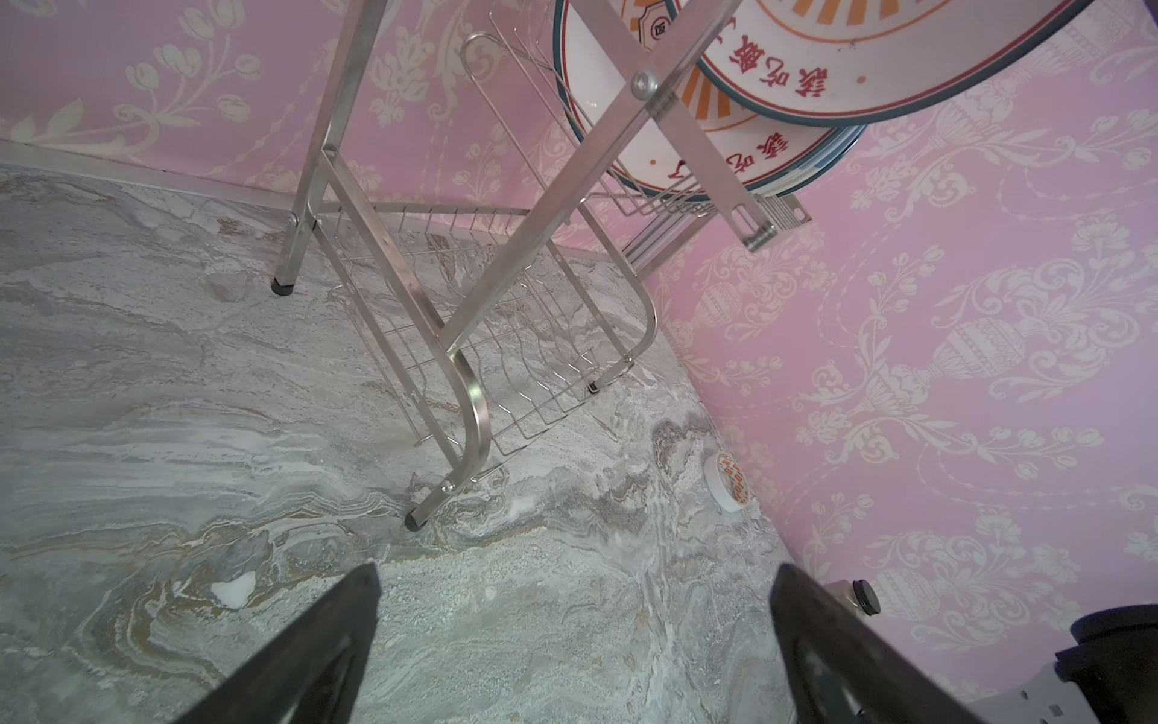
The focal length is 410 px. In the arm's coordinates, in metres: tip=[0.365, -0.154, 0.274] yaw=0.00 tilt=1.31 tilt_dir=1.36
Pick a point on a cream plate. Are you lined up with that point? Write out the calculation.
Cream plate: pixel (810, 61)
Going straight down, the gripper lands at: (291, 704)
Offset right in the image ≈ 0.068 m
Offset up in the image ≈ 0.224 m
Image right, in the arm's axes = (cos(yaw), sin(yaw)) = (cos(0.00), sin(0.00)) = (1.000, 0.000)
Image up, in the arm's axes = (-sin(yaw), cos(yaw)) = (0.000, 1.000)
Move = offset right * image right + offset up * image up = 0.068 * (1.000, 0.000) + 0.224 * (0.000, 1.000) = (0.068, 0.224) m
Target = tip + move = (0.365, -0.154) + (0.068, 0.224) = (0.433, 0.070) m
Length of the move = sqrt(0.068^2 + 0.224^2) = 0.234 m
Lined up (within 0.02 m)? 0.234 >= 0.02, so no
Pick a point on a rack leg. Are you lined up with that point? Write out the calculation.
Rack leg: pixel (303, 219)
Going straight down, the gripper lands at: (291, 704)
Offset right in the image ≈ -0.125 m (measured in the arm's xy plane; from this camera angle, the point appears right of the landing spot)
Offset up in the image ≈ 0.262 m
Image right, in the arm's axes = (cos(yaw), sin(yaw)) = (cos(0.00), sin(0.00)) = (1.000, 0.000)
Image up, in the arm's axes = (-sin(yaw), cos(yaw)) = (0.000, 1.000)
Move = offset right * image right + offset up * image up = -0.125 * (1.000, 0.000) + 0.262 * (0.000, 1.000) = (-0.125, 0.262) m
Target = tip + move = (0.365, -0.154) + (-0.125, 0.262) = (0.240, 0.108) m
Length of the move = sqrt((-0.125)^2 + 0.262^2) = 0.290 m
Lined up (within 0.02 m)? 0.290 >= 0.02, so no
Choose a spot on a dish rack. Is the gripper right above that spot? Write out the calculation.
Dish rack: pixel (492, 340)
Going straight down, the gripper lands at: (291, 704)
Offset right in the image ≈ 0.083 m
Offset up in the image ≈ 0.338 m
Image right, in the arm's axes = (cos(yaw), sin(yaw)) = (cos(0.00), sin(0.00)) = (1.000, 0.000)
Image up, in the arm's axes = (-sin(yaw), cos(yaw)) = (0.000, 1.000)
Move = offset right * image right + offset up * image up = 0.083 * (1.000, 0.000) + 0.338 * (0.000, 1.000) = (0.083, 0.338) m
Target = tip + move = (0.365, -0.154) + (0.083, 0.338) = (0.448, 0.184) m
Length of the move = sqrt(0.083^2 + 0.338^2) = 0.348 m
Lined up (within 0.02 m)? 0.348 >= 0.02, so no
